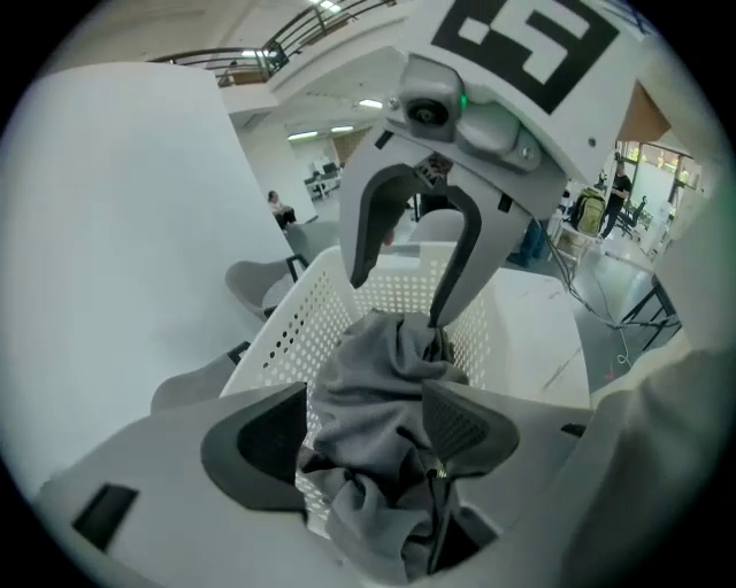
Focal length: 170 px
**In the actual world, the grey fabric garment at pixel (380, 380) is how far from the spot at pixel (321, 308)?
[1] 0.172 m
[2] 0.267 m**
1

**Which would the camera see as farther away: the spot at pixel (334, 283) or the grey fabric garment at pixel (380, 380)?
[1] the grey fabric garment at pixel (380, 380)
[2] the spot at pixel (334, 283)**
2

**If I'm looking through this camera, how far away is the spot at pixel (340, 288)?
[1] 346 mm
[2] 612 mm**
1

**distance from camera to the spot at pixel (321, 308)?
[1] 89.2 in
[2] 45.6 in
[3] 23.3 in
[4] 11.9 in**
4

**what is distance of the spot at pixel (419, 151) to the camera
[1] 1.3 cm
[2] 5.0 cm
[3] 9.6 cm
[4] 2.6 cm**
3

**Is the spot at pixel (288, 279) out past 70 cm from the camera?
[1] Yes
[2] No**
1

